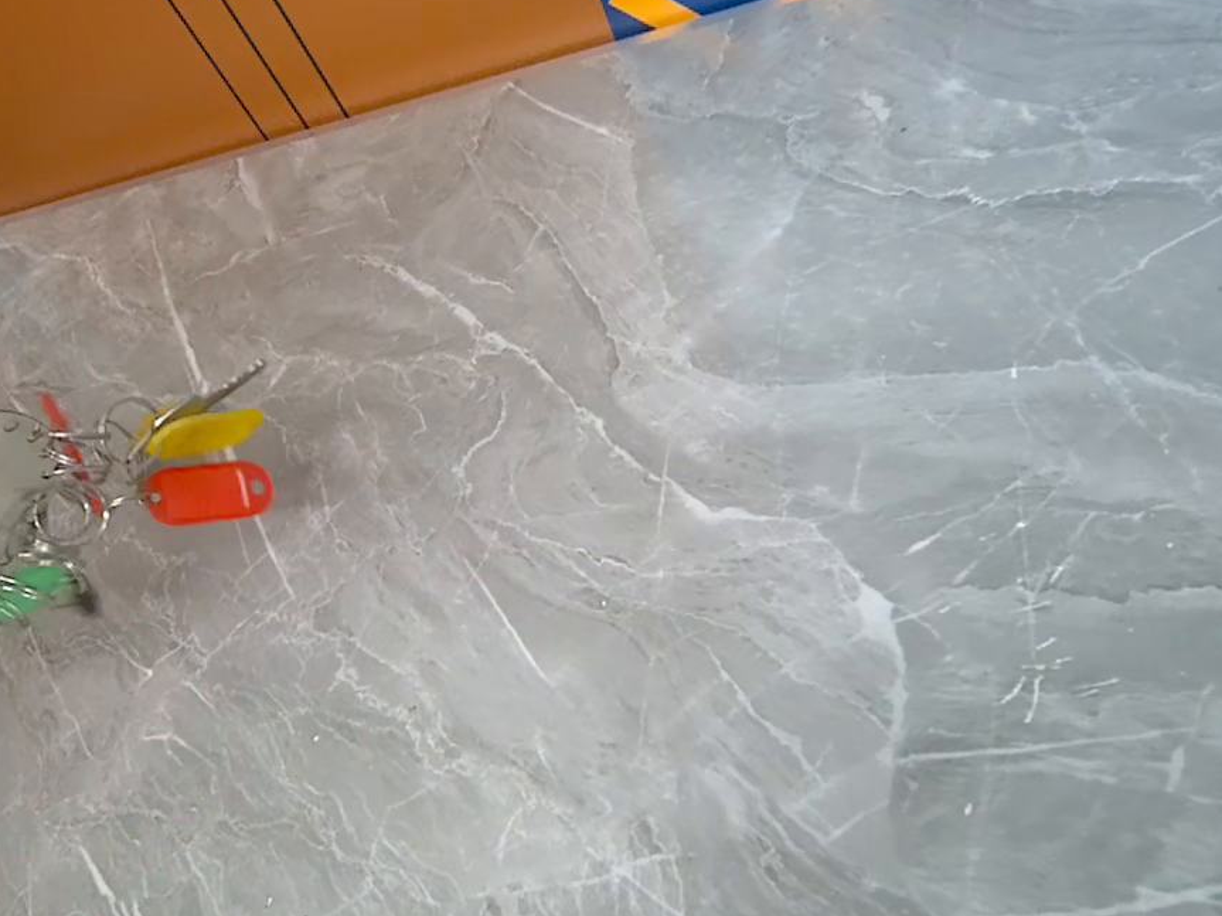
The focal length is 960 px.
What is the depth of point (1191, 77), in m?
0.357
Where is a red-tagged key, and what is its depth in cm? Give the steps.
Location: (201, 491)
Edges: (146, 500), (272, 486)
Size in pixels = √((272 - 146)² + (500 - 486)²) = 127 px
Real size ≈ 6.0 cm
Distance = focal length · real size / size in pixels = 960 · 6.0 / 127 = 45.4 cm
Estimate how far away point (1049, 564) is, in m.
0.276
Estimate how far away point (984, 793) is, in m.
0.249
